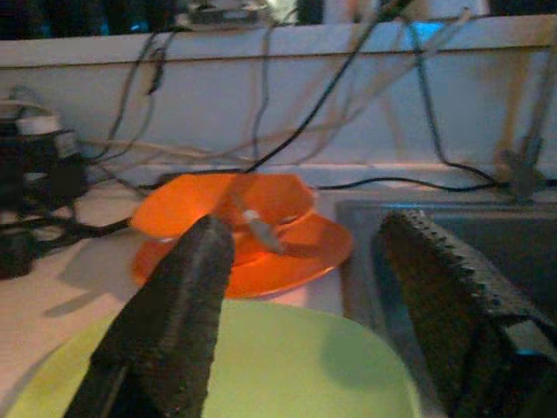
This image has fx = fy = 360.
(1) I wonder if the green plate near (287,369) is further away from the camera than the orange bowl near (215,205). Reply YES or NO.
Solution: NO
